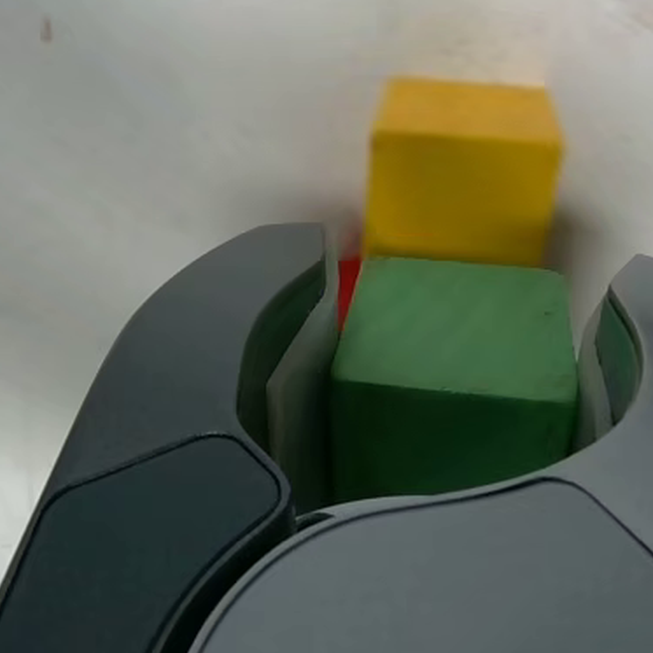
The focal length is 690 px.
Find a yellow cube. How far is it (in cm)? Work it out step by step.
Location: (466, 154)
Edges: (371, 164), (556, 179)
Apparent span = √((556 − 371)² + (179 − 164)²) = 186 px
Physical span ≈ 3.6 cm
Distance = focal length × physical span ÷ apparent span = 690 × 3.6 ÷ 186 = 13.4 cm
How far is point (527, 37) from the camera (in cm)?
16.1
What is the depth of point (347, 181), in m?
0.188
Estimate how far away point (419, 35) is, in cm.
16.4
